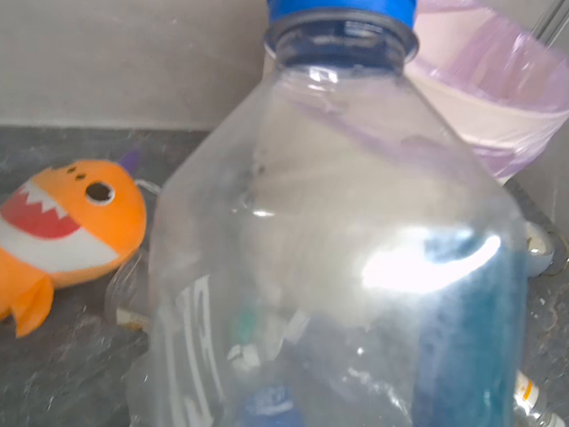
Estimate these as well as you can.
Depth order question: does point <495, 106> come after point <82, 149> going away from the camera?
No.

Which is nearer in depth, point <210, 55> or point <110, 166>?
Point <110, 166>.

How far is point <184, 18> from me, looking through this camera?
51.9 centimeters.

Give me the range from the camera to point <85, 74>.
53.3 centimeters.

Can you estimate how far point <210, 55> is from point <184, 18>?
5.7 centimeters.

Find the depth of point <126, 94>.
56.8 centimeters.

